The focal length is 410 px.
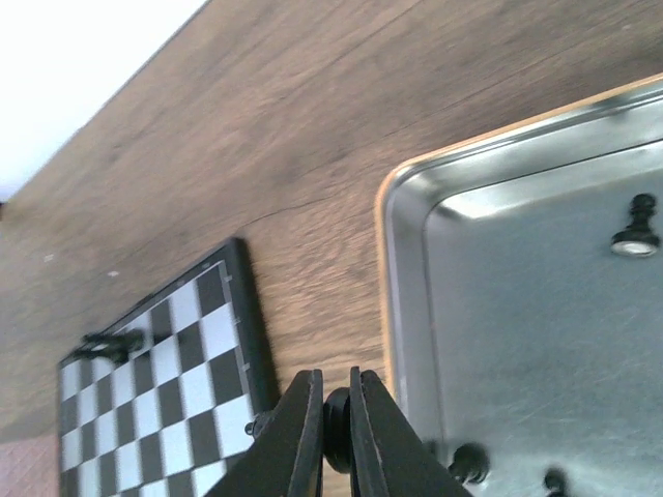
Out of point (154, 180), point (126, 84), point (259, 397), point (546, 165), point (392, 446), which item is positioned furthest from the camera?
point (126, 84)

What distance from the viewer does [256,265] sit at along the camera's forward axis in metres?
0.295

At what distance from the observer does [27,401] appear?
0.485 m

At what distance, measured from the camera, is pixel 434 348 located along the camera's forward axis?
202mm

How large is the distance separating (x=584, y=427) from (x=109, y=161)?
1.682 feet

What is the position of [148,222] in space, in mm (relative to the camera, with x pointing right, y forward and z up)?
(-179, 398, 26)

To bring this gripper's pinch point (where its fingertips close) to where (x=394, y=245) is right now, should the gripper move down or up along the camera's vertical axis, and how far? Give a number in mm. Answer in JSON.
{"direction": "up", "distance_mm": 36}

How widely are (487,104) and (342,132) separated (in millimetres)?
94

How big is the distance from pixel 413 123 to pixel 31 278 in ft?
1.876

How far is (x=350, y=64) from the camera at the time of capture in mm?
278

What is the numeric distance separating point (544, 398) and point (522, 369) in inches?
0.55

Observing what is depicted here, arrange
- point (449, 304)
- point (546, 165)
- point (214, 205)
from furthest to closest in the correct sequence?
point (214, 205) > point (449, 304) > point (546, 165)

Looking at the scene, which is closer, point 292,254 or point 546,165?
point 546,165

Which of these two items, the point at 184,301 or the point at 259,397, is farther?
the point at 184,301

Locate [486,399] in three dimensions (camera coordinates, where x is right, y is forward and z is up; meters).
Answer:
(0.072, 0.185, -0.069)

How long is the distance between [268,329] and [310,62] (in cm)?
19.9

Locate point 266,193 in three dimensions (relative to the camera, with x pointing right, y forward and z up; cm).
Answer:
(-4.7, 30.4, 4.2)

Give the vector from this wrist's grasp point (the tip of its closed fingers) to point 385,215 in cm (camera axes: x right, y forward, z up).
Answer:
(2.3, 8.2, 4.9)

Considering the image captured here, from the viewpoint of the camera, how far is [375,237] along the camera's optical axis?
0.240m

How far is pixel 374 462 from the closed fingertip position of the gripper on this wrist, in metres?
0.039

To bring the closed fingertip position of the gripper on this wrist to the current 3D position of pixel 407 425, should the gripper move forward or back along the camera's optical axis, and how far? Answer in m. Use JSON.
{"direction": "back", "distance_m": 0.030}

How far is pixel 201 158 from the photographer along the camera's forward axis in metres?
0.363

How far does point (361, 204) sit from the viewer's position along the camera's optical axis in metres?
0.251

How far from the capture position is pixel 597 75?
18.5 cm

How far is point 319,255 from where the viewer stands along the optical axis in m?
0.263

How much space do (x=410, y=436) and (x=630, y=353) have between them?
5.63 inches

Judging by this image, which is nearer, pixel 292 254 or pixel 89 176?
pixel 292 254
